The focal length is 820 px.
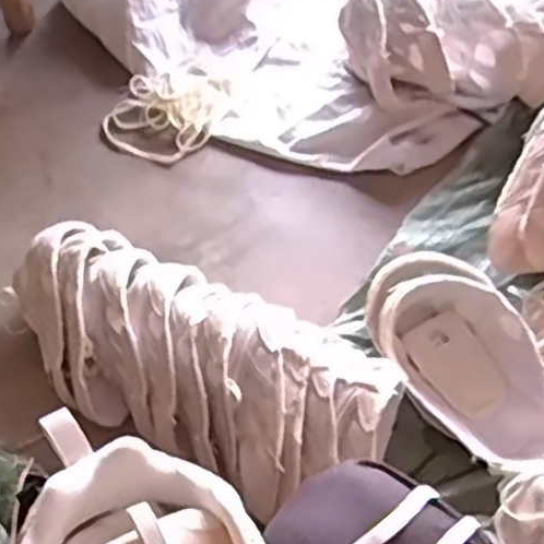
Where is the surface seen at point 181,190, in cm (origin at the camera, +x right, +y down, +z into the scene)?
(-13.2, -11.7, 120.2)

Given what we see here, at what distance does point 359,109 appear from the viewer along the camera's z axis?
49.06 inches

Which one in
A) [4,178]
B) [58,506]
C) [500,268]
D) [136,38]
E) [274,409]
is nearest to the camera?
[58,506]

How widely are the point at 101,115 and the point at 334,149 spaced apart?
1.182 feet

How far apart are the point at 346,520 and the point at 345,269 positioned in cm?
74.6

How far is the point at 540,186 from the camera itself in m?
1.011

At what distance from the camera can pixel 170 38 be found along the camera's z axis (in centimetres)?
134.7

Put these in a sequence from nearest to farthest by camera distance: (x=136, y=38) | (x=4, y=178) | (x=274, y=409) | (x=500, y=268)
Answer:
1. (x=274, y=409)
2. (x=500, y=268)
3. (x=4, y=178)
4. (x=136, y=38)

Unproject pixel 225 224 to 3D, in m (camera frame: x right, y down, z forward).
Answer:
(-0.064, -0.063, 1.117)

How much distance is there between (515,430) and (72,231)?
22.22 inches

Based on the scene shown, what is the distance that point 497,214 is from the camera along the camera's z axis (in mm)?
1042

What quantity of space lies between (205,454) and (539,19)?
2.553 feet

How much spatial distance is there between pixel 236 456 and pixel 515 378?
0.334m

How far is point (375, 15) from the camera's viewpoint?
1.243 m

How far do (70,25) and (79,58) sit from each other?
0.221 ft

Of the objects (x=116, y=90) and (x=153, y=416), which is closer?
(x=153, y=416)

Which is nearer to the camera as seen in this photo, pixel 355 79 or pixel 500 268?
pixel 500 268

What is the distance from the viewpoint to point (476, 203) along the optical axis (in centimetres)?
115.5

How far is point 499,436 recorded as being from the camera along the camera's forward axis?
0.941m

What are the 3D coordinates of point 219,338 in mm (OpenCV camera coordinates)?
(-57, 71, 871)

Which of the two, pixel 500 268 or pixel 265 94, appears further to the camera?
pixel 265 94

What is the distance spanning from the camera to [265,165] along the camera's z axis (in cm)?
121.2

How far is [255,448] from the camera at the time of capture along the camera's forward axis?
2.704 feet
